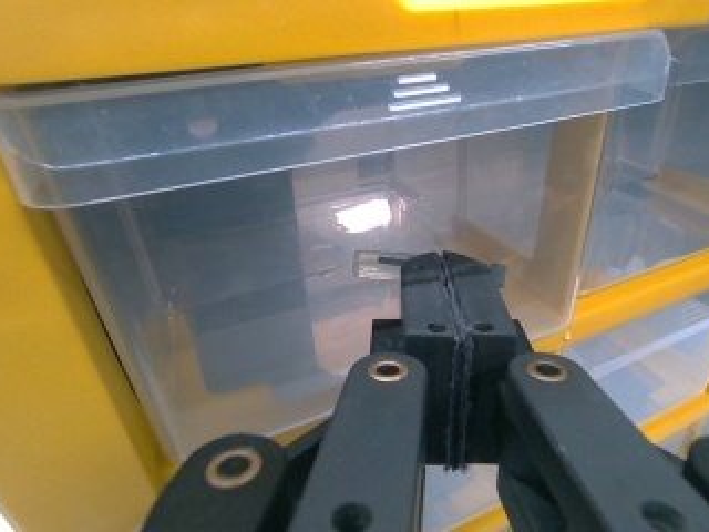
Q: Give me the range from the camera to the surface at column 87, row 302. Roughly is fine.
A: ~9 cm
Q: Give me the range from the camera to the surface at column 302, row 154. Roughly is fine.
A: ~8 cm
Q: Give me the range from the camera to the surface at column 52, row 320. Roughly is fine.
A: ~8 cm
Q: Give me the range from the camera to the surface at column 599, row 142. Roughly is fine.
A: ~12 cm
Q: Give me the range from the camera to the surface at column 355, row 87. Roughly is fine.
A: ~8 cm
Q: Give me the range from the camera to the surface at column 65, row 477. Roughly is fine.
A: ~9 cm
